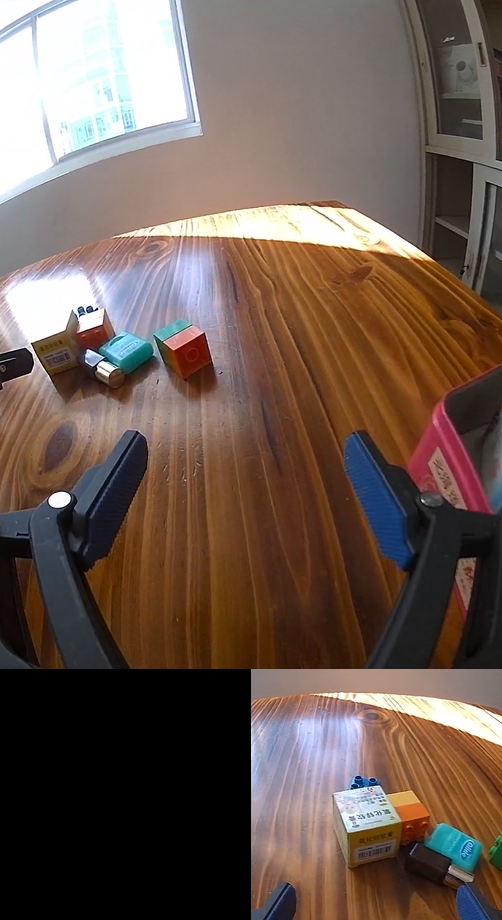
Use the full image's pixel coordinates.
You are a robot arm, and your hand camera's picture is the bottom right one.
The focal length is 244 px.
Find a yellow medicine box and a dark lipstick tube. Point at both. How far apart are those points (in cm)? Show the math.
Yellow medicine box: at (368, 827), depth ≈ 18.1 cm
Dark lipstick tube: at (431, 866), depth ≈ 19.1 cm
Difference in the image plane ≈ 6.0 cm
Depth difference = 19.1 - 18.1 = 1.0 cm
Distance = sqrt(difference in the image plane^2 + depth difference^2) = sqrt(6.0^2 + 1.0^2) = 6.1 cm
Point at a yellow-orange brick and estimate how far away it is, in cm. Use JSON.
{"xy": [410, 813], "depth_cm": 21.4}
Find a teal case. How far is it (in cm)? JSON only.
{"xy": [454, 847], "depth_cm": 20.8}
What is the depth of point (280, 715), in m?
0.454
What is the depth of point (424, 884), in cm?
19.8
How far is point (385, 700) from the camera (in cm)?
55.7
